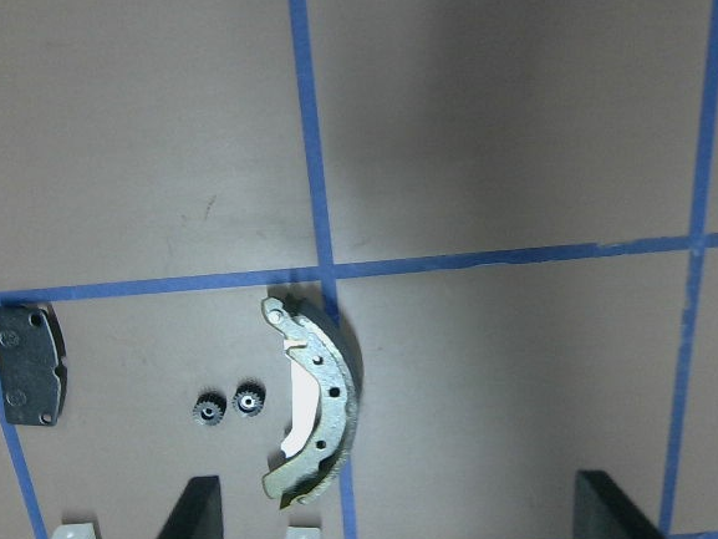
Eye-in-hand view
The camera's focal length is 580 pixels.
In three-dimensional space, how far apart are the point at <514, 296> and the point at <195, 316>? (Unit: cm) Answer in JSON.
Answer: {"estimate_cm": 21.4}
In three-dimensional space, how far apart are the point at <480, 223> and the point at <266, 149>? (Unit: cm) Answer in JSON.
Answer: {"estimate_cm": 14.3}
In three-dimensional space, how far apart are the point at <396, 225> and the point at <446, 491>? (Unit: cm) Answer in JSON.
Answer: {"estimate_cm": 20.8}
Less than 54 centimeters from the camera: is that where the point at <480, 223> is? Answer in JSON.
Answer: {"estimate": true}
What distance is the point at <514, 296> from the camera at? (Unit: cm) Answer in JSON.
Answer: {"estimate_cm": 38.6}
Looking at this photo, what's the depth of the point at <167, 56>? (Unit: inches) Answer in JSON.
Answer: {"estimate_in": 13.4}
